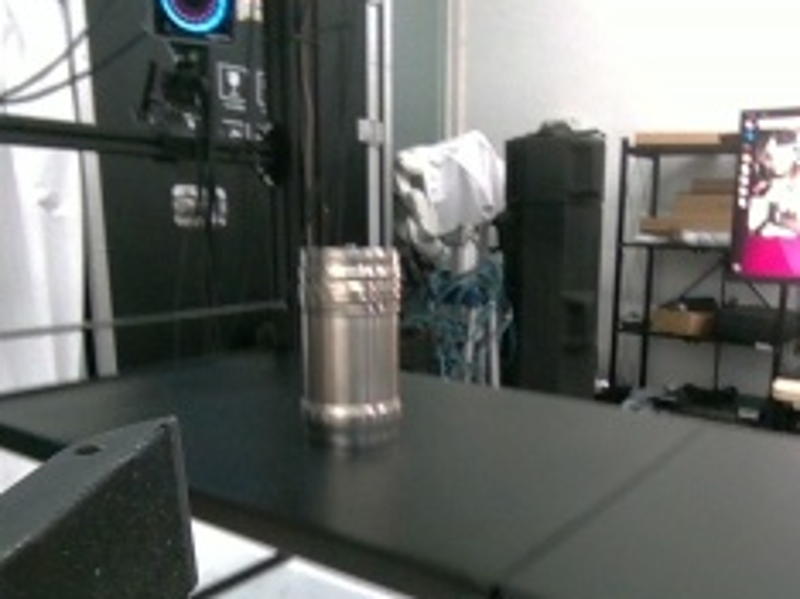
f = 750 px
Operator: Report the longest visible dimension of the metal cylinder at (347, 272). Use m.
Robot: ~0.079 m
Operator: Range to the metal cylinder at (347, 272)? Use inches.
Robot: ~11.4 in
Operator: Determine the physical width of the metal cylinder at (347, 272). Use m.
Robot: ~0.039 m
